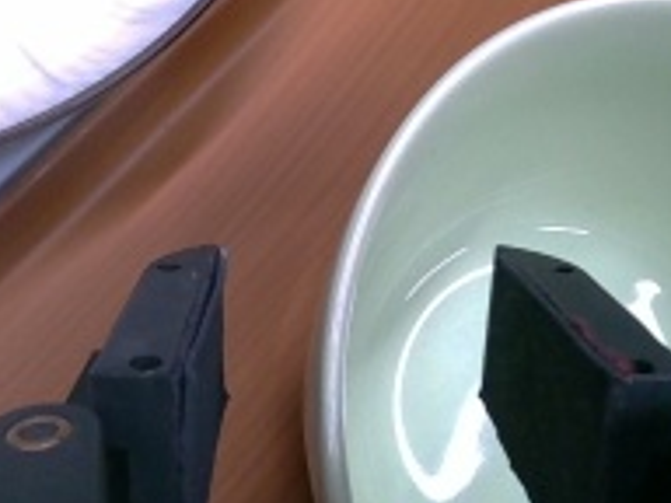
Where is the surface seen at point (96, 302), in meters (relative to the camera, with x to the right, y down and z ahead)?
(-0.053, 0.011, 0.165)

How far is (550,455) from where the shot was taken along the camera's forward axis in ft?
0.292

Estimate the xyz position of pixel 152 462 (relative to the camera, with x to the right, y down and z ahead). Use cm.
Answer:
(-1.9, 2.2, 7.6)

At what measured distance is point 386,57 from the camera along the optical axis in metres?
0.218

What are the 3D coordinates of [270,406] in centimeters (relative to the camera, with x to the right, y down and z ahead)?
(-1.5, 3.7, 17.6)

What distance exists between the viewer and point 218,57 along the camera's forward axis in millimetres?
199

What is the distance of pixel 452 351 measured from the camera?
0.202 metres

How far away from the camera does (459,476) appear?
0.191 meters

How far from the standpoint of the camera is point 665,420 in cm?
7.7

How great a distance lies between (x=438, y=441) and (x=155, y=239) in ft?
0.285

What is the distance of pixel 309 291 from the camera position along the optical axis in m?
0.190

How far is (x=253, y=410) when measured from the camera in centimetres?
17.4

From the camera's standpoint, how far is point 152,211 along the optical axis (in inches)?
7.05
